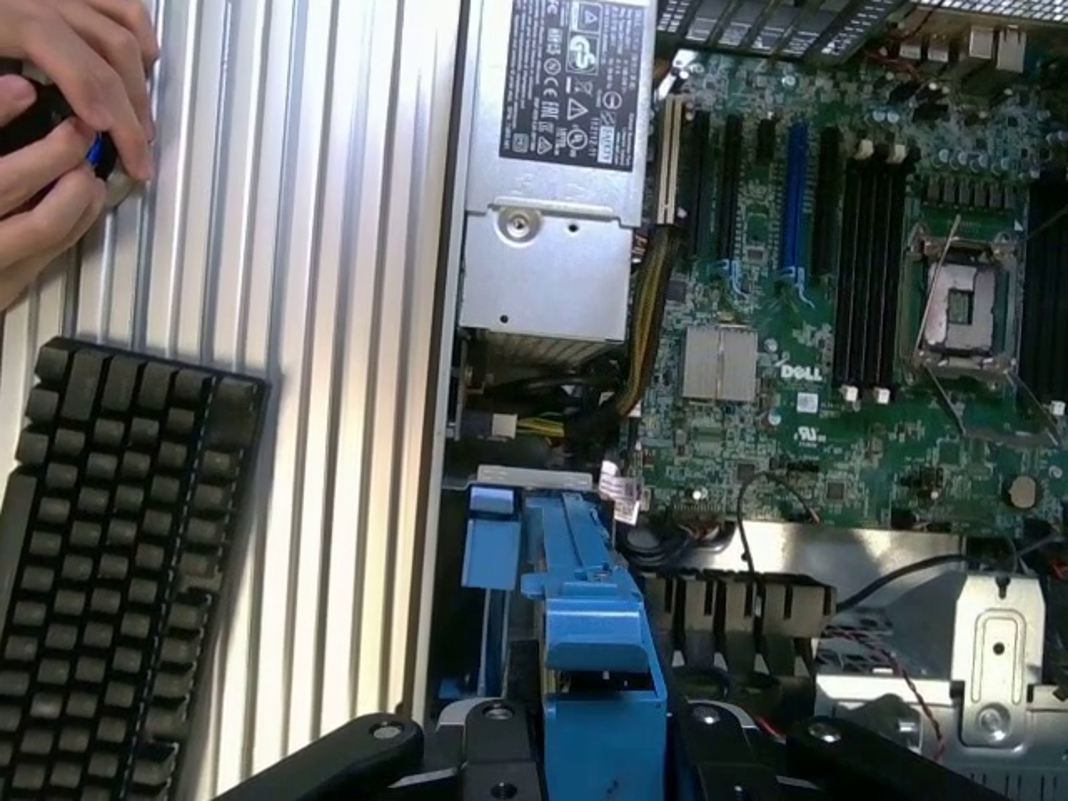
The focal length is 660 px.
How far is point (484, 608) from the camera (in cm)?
27.6
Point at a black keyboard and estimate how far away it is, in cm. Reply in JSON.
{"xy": [127, 484], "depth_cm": 35.6}
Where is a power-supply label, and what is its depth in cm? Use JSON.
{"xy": [573, 82], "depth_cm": 24.2}
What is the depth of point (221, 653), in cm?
39.5
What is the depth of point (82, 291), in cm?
38.6
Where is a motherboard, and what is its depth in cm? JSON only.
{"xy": [865, 316], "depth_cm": 39.8}
